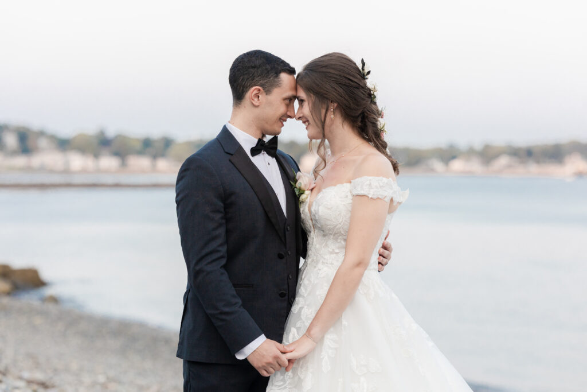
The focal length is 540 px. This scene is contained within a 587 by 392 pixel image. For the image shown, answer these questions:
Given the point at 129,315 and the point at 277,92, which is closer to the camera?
the point at 277,92

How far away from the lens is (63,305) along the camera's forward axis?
13086mm

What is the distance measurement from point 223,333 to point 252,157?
84 cm

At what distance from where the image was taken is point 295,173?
2.93 meters

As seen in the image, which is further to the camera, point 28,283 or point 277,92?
point 28,283

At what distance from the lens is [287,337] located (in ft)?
8.46

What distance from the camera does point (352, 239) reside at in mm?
2436

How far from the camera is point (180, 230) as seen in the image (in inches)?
93.7

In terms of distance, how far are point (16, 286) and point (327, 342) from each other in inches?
555

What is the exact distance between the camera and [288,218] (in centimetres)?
262

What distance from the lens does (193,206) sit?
2352 mm

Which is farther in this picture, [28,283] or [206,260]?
[28,283]

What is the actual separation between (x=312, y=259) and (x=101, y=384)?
4.51 meters

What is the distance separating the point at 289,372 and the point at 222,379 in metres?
0.32

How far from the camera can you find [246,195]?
8.11 ft

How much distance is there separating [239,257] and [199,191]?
36 centimetres

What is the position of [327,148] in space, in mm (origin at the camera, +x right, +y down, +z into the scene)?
(190, -267, 3080)

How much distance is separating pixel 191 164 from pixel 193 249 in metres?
0.38

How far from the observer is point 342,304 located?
2.44 m

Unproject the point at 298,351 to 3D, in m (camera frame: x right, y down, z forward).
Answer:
(0.02, 0.69, 2.40)

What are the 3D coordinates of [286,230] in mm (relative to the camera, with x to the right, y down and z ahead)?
(-34, 164, 2586)
